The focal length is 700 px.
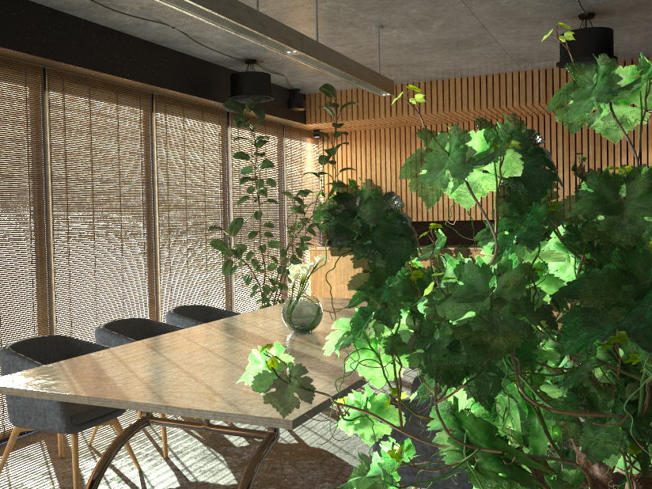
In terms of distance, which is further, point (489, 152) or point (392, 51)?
point (392, 51)

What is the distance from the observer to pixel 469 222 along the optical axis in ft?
34.4

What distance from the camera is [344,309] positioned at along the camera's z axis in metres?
6.10

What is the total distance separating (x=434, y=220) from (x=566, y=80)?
281cm

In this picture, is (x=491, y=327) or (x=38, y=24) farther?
(x=38, y=24)

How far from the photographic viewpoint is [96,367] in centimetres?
388

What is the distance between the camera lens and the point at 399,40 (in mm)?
7077

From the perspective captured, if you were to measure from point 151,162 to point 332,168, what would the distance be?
4377 mm

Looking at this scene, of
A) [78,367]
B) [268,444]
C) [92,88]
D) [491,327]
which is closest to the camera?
[491,327]

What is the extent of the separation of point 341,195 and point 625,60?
27.7 ft

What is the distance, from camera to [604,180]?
0.75 m

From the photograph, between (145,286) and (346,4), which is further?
(145,286)

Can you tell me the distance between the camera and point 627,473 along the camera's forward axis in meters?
0.94

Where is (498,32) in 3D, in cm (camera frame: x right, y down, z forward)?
(168, -207, 685)

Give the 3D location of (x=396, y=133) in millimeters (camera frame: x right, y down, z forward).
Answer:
(1060, -1686, 10660)

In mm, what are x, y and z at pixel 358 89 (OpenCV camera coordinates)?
(451, -2143, 9669)

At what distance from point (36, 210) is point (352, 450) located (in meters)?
3.24

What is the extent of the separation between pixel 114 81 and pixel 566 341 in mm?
6531

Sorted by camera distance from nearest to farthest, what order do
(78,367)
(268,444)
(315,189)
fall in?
(268,444) → (78,367) → (315,189)

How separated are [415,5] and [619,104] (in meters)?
5.33

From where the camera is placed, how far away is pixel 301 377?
0.99 meters

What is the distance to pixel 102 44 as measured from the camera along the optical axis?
20.3 feet

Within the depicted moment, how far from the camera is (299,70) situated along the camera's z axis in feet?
27.4
